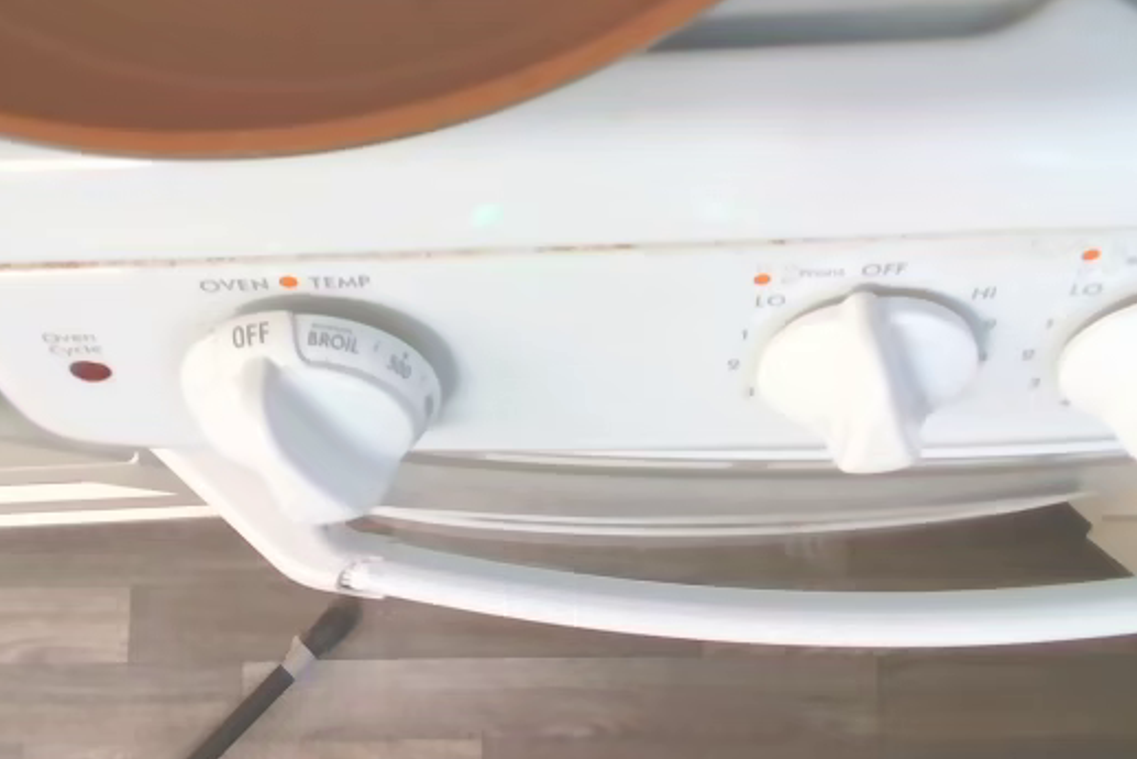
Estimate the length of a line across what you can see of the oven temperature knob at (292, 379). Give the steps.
Physical size ~ 5.5 cm
Edges: (228, 324), (396, 469)
Apparent size = sqrt((396 - 228)**2 + (469 - 324)**2) = 222 px
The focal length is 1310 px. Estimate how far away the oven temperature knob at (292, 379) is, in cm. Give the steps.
Distance from the camera = focal length * physical size / apparent size = 1310 * 5.5 / 222 = 32.5 cm
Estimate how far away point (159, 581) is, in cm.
122.5
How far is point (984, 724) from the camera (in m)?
1.17
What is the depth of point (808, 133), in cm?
26.8
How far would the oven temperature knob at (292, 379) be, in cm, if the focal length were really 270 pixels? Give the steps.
Distance from the camera = focal length * physical size / apparent size = 270 * 5.5 / 222 = 6.7 cm
